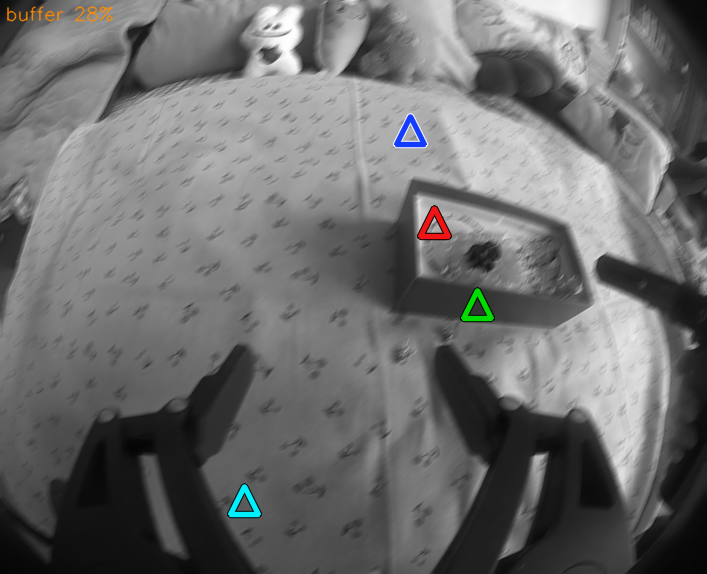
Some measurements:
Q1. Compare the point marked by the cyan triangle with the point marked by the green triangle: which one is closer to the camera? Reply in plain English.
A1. the point marked by the cyan triangle

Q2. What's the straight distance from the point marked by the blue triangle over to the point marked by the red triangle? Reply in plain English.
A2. I'd say 19.6 centimeters.

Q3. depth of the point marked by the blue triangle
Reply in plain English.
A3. 31.7 centimeters or so.

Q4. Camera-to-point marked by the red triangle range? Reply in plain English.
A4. The depth is 19.7 centimeters.

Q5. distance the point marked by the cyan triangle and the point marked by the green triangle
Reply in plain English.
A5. ~20.7 centimeters

